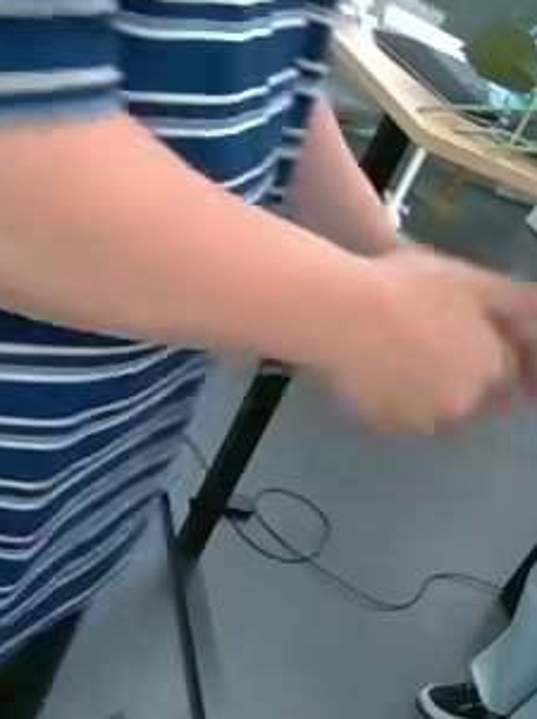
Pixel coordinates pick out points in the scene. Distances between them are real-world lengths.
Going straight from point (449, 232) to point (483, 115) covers 3.65 meters.
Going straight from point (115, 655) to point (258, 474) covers 0.82 meters.
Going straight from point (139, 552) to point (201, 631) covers 0.24 meters.
